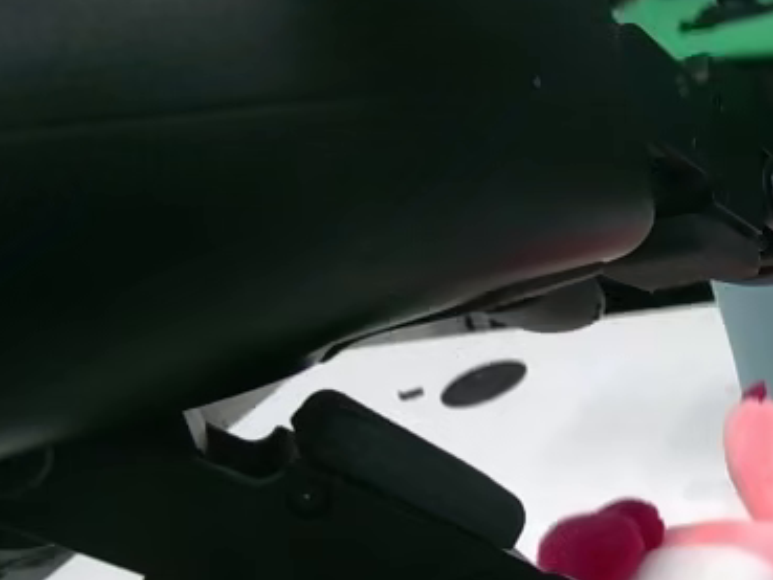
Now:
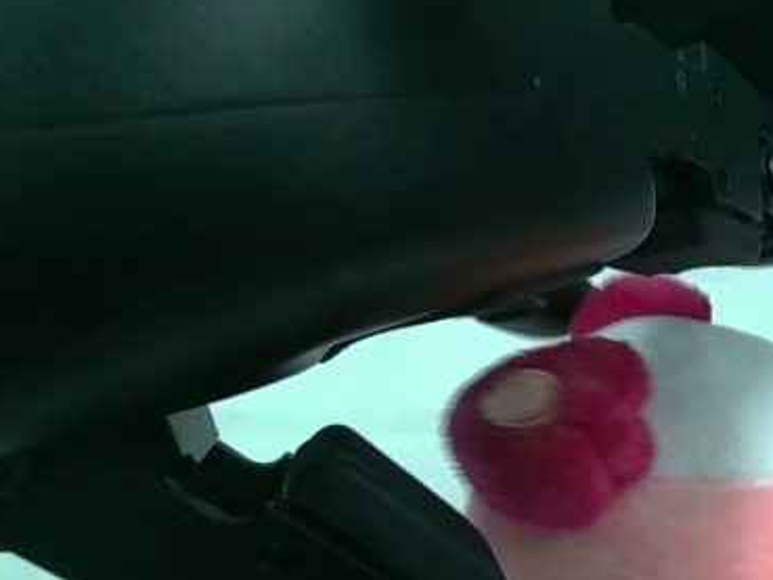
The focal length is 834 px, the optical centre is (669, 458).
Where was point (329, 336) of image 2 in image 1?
on the gripper
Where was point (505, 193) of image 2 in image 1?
on the gripper
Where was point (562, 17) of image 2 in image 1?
on the gripper
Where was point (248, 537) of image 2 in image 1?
on the gripper
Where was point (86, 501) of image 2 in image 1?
on the gripper
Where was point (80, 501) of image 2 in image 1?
on the gripper
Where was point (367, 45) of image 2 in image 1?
on the gripper
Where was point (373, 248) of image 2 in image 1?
on the gripper
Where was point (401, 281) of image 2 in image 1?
on the gripper
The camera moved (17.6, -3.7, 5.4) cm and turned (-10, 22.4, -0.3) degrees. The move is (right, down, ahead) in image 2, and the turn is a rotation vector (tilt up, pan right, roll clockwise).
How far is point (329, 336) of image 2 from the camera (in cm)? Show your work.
Match in image 1: it moves with the camera, so can't triangulate
Depth by eye ≈ 6.8 cm
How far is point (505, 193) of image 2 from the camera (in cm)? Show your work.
Match in image 1: it moves with the camera, so can't triangulate
Depth by eye ≈ 7.4 cm
